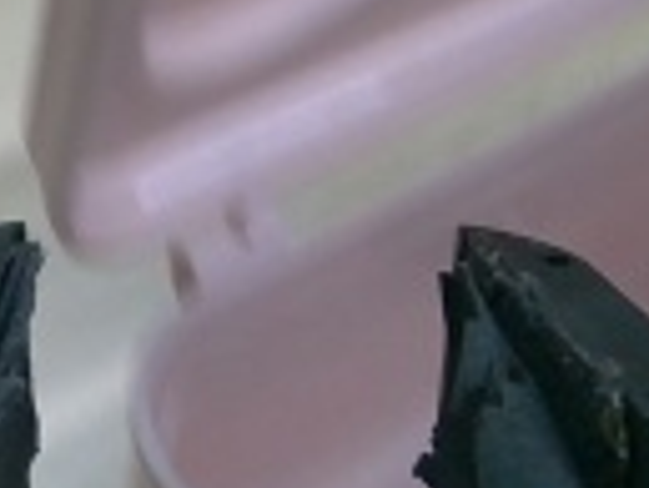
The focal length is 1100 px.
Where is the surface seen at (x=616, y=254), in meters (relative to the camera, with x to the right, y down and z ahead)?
(0.080, 0.003, 0.324)

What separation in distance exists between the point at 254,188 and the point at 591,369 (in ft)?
0.40

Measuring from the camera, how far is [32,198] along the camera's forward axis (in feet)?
1.15

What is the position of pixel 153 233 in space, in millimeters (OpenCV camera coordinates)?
(-30, -2, 187)

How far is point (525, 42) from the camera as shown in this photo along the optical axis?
23.7 centimetres

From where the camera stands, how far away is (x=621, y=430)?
7.9cm

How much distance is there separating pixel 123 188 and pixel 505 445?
0.357 ft

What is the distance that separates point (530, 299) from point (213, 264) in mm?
95

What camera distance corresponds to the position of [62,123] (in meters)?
0.17

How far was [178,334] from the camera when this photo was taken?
0.578ft

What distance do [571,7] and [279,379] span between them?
10.0 cm

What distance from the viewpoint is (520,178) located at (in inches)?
9.57

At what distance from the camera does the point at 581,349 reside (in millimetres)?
86

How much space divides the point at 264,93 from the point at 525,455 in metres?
0.12

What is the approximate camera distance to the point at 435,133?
1.357 feet

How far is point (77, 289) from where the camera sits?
330 mm

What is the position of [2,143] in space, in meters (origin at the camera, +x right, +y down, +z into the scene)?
(-0.110, -0.034, 0.362)
